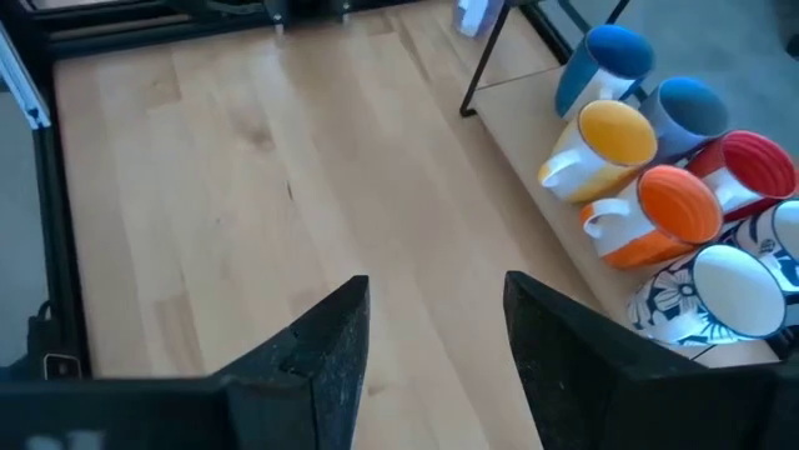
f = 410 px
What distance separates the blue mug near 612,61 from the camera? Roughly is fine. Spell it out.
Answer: Four hundred eighty-nine millimetres
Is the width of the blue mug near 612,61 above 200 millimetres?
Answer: Nope
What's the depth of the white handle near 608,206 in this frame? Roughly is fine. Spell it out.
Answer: Three hundred ninety-five millimetres
